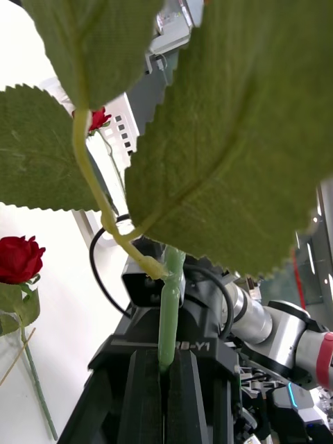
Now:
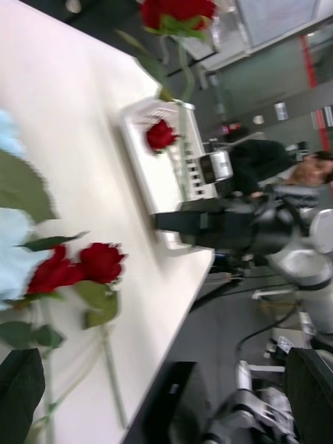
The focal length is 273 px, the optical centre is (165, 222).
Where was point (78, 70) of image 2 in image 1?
out of view
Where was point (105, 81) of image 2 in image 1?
[19, 50]
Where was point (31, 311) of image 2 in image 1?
out of view
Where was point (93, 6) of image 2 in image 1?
out of view
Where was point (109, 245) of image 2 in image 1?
[23, 239]
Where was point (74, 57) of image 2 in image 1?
out of view
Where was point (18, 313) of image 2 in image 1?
out of view
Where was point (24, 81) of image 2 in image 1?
out of view
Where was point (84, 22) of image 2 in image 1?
out of view
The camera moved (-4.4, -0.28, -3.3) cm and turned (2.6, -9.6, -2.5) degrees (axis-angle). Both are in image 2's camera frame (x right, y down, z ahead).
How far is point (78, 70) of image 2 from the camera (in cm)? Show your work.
In image 1: out of view, so can't triangulate
Estimated depth ≈ 54.5 cm
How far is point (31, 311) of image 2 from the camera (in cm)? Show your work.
In image 1: out of view, so can't triangulate
Estimated depth ≈ 35.0 cm
